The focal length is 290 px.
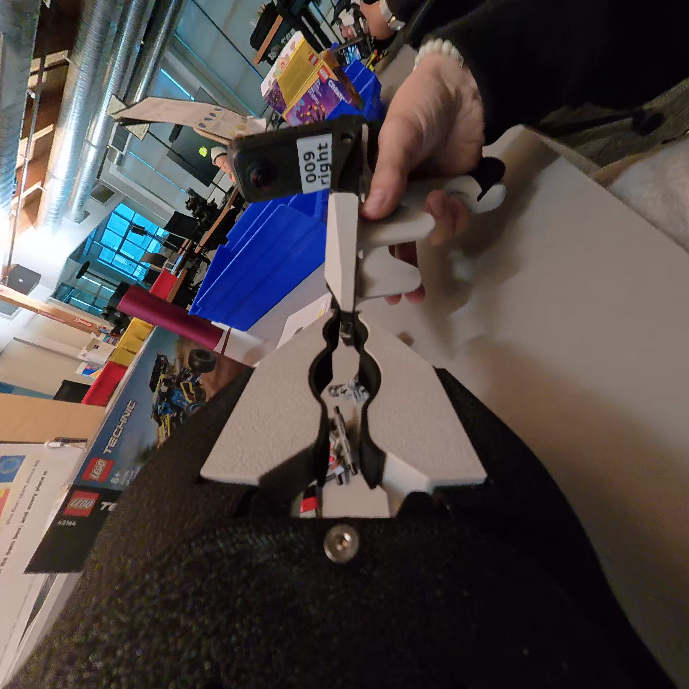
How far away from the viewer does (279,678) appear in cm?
3.7

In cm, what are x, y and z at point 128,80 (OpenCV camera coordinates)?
(-363.3, -444.9, 486.5)

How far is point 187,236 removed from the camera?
3556mm

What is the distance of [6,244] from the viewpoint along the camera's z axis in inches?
173.36

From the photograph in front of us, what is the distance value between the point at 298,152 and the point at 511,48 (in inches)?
5.67

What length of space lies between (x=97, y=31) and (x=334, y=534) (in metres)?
6.393

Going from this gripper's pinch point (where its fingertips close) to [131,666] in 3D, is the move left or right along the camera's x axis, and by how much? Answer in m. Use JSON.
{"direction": "left", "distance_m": 0.028}

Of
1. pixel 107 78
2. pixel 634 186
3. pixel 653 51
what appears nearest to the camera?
pixel 653 51

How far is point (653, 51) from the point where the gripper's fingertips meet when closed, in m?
0.228

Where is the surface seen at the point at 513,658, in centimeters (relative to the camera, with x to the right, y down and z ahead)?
(2.3, 4.2, 3.9)

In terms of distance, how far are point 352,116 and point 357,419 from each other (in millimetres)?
217

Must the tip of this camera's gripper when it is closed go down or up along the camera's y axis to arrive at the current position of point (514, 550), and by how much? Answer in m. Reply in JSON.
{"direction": "down", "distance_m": 0.052}

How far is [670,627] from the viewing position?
0.097 m

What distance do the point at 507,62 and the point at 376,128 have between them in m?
0.087

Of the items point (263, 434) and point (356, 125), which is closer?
point (263, 434)

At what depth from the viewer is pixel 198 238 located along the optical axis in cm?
353.5

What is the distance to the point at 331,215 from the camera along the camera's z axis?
0.152 m

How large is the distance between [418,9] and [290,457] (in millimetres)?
994

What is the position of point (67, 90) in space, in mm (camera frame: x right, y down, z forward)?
(-4087, -3748, 4267)

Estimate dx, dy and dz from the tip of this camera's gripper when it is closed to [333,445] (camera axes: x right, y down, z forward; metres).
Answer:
(-0.008, 0.093, 0.072)

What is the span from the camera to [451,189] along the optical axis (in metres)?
0.196

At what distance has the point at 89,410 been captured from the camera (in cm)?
40.7

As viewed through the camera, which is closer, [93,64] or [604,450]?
[604,450]

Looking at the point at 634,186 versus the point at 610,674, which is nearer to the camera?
the point at 610,674

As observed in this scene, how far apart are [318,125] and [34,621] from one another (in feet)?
1.684

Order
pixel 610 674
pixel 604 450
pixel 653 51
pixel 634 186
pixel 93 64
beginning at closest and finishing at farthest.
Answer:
1. pixel 610 674
2. pixel 604 450
3. pixel 653 51
4. pixel 634 186
5. pixel 93 64

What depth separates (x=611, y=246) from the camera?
0.163 meters
